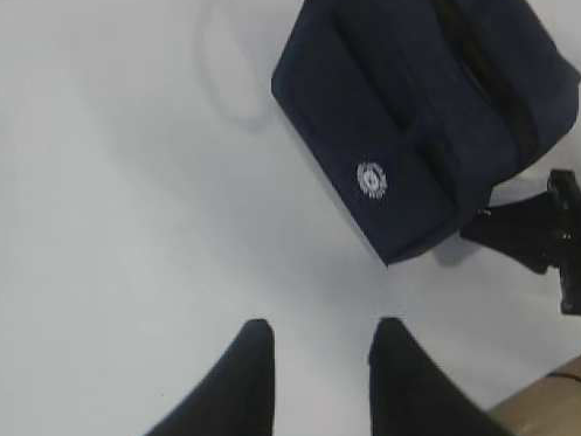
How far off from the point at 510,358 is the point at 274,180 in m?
0.270

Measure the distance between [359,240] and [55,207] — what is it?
27.5cm

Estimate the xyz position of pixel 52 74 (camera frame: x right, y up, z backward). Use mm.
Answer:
(-230, 139, -567)

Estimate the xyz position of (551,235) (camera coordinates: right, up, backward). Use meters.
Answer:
(0.185, -0.012, -0.403)

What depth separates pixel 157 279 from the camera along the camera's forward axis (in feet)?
1.665

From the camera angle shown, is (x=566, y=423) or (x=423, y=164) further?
(x=566, y=423)

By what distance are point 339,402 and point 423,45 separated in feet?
0.967

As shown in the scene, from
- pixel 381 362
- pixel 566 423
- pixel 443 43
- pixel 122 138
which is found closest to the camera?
pixel 381 362

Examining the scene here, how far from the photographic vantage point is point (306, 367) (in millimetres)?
494

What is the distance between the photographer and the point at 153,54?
0.585 m

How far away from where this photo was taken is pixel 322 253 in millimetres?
529

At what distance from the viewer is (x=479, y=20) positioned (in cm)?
42.2

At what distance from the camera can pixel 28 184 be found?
20.71 inches

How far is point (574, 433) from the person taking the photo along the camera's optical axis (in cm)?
117.9

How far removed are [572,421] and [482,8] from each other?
41.32 inches

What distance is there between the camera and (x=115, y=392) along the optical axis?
0.474m

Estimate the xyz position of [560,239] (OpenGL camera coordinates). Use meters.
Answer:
(0.188, -0.015, -0.397)

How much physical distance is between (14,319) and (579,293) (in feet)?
1.419

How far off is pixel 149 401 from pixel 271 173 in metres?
0.227

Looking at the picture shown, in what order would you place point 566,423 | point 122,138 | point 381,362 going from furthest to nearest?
1. point 566,423
2. point 122,138
3. point 381,362

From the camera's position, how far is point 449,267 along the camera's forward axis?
53.6 centimetres

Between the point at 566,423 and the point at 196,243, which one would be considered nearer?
the point at 196,243

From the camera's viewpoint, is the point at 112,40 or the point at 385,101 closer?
the point at 385,101
